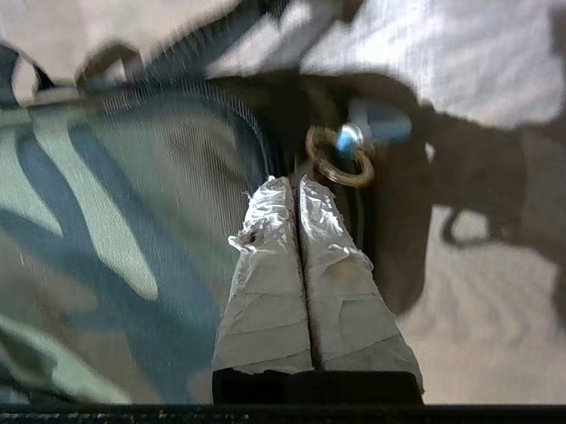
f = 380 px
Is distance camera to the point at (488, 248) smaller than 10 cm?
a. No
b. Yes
a
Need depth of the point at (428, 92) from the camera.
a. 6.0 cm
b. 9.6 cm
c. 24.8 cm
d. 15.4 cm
c
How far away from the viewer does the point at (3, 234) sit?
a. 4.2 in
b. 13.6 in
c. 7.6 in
c
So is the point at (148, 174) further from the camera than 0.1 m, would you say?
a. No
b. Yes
b
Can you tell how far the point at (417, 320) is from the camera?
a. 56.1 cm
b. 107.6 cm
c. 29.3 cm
c
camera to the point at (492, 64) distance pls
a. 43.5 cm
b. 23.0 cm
b
